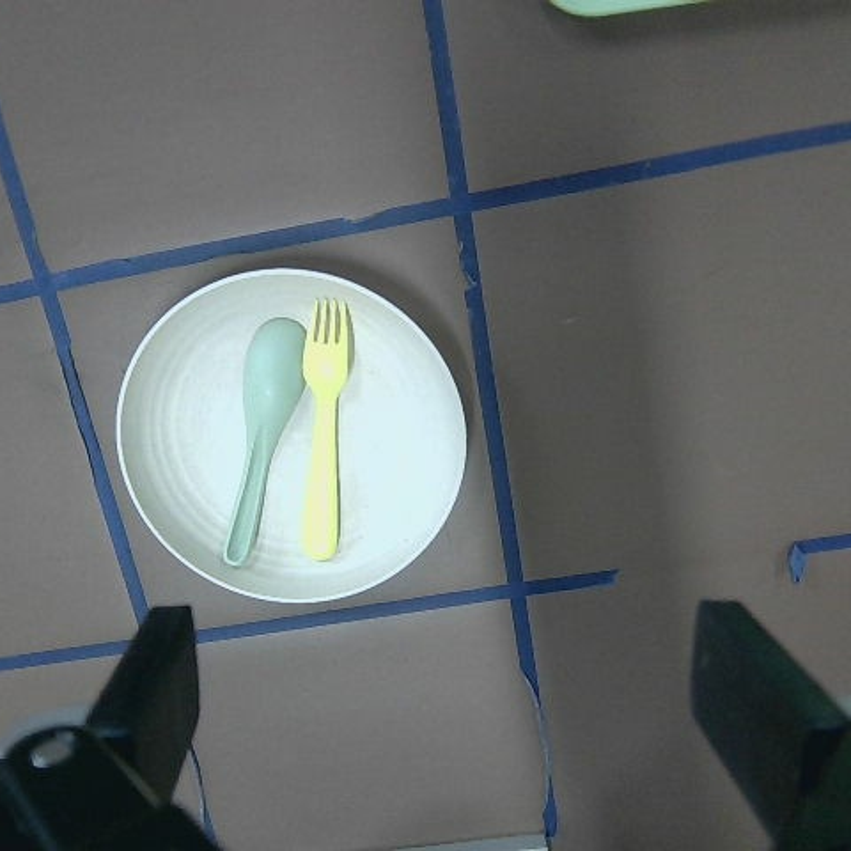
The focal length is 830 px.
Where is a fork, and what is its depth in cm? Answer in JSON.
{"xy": [323, 442], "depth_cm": 48.1}
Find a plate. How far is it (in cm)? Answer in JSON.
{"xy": [394, 472], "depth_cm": 49.3}
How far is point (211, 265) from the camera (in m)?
0.466
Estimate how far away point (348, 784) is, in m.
0.566
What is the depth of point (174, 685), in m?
0.129
